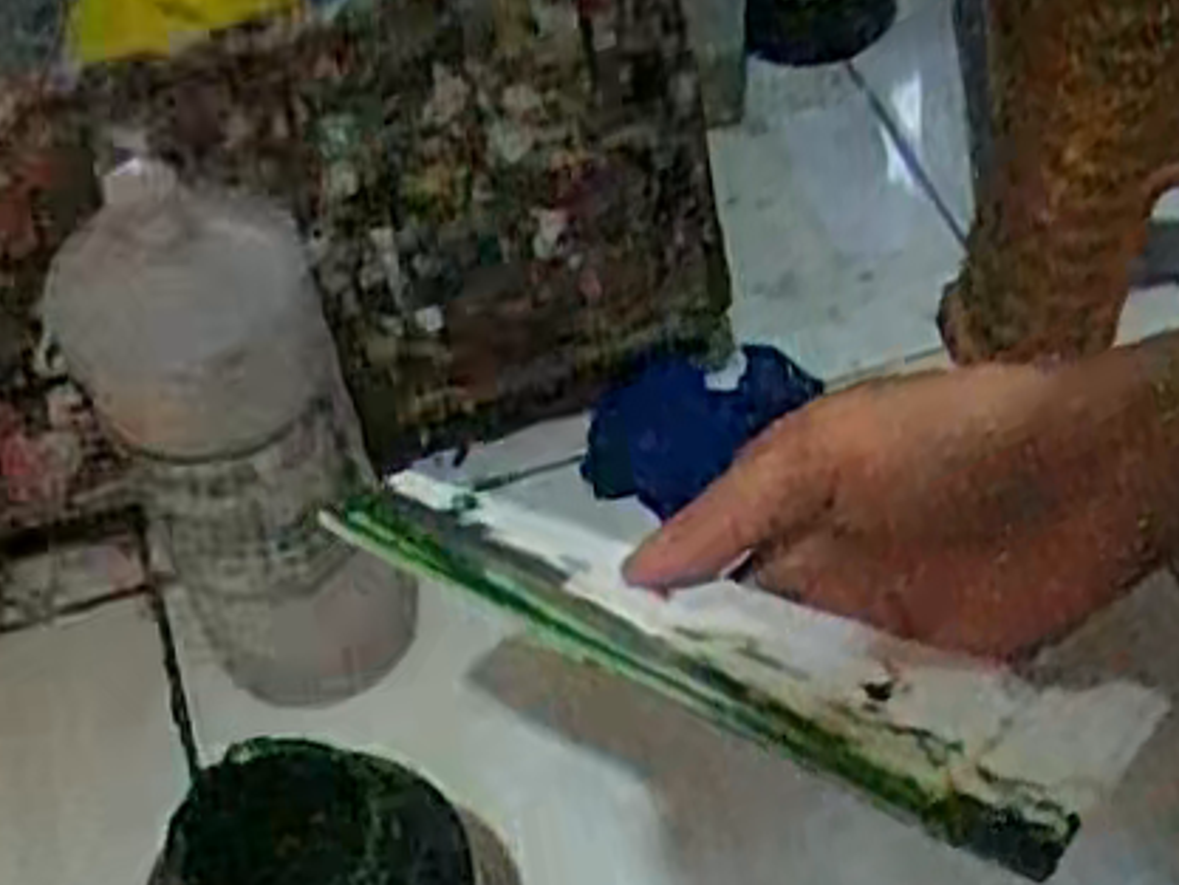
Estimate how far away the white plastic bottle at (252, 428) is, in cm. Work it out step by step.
Endpoints: (113, 165), (373, 681)
Actual size ~ 20.2 cm
Apparent size = sqrt((373 - 113)**2 + (681 - 165)**2) = 578 px
Focal length ~ 1770 px
Depth = focal length * actual size / apparent size = 1770 * 20.2 / 578 = 61.9 cm
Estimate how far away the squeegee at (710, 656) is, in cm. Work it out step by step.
Endpoints: (321, 517), (1137, 757)
Actual size ~ 21.3 cm
Apparent size = sqrt((1137 - 321)**2 + (757 - 517)**2) = 851 px
Depth = focal length * actual size / apparent size = 1770 * 21.3 / 851 = 44.3 cm
